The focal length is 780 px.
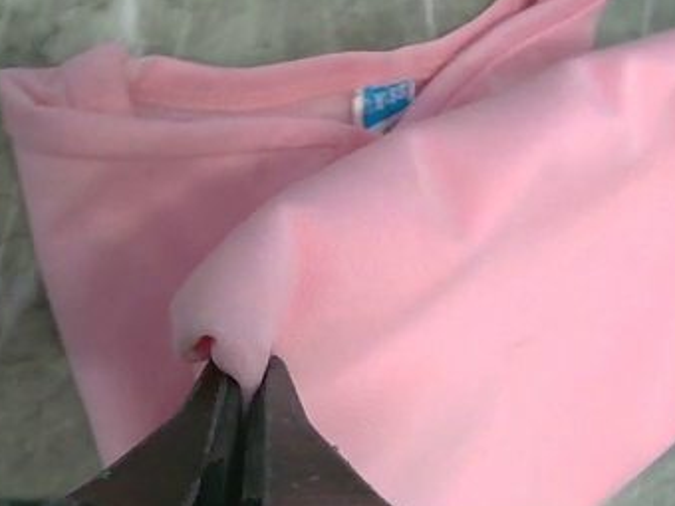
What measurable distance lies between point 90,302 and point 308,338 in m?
0.059

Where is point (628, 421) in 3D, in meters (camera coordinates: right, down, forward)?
(0.097, 0.057, 0.265)

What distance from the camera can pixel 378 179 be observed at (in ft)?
0.587

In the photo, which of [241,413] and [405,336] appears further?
[405,336]

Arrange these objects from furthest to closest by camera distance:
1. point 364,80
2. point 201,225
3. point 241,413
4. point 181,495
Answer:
point 364,80 → point 201,225 → point 241,413 → point 181,495

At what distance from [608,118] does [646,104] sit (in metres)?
0.013

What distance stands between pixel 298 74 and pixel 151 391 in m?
0.097

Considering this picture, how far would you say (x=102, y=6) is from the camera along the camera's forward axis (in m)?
0.189

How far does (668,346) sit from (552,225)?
80 mm

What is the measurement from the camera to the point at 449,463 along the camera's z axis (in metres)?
0.216

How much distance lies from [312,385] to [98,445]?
2.55 inches

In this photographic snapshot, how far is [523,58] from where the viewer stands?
277 mm

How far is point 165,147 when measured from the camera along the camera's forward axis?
19.6cm

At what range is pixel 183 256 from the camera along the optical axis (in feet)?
0.653

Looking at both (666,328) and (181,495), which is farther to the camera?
(666,328)

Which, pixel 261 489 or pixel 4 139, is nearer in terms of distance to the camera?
pixel 261 489

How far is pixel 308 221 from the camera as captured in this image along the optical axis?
6.43 inches

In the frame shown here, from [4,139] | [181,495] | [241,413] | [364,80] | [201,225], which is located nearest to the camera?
[181,495]

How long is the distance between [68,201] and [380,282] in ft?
0.252

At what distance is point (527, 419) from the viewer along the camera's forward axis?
0.773ft

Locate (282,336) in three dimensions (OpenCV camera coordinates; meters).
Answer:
(-0.012, 0.018, 0.162)

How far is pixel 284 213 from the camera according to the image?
6.35 inches

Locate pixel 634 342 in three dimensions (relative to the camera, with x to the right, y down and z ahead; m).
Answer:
(0.096, 0.029, 0.256)
